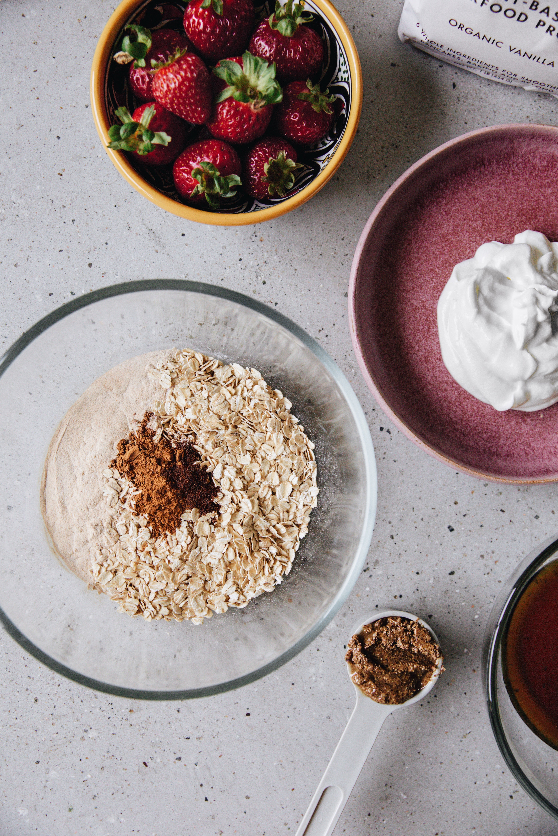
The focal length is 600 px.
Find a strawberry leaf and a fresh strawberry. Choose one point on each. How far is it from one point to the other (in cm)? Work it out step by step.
Strawberry leaf: at (248, 80), depth: about 26.6 cm
Fresh strawberry: at (243, 99), depth: about 26.2 cm
Difference in the image plane: about 1.1 cm
Depth difference = 26.6 - 26.2 = 0.4 cm
Distance = sqrt(difference in the image plane^2 + depth difference^2) = sqrt(1.1^2 + 0.4^2) = 1.2 cm
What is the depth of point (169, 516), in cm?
30.4
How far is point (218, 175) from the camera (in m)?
0.273
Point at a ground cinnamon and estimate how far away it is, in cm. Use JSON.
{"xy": [164, 478], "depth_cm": 30.3}
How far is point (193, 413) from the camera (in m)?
0.313
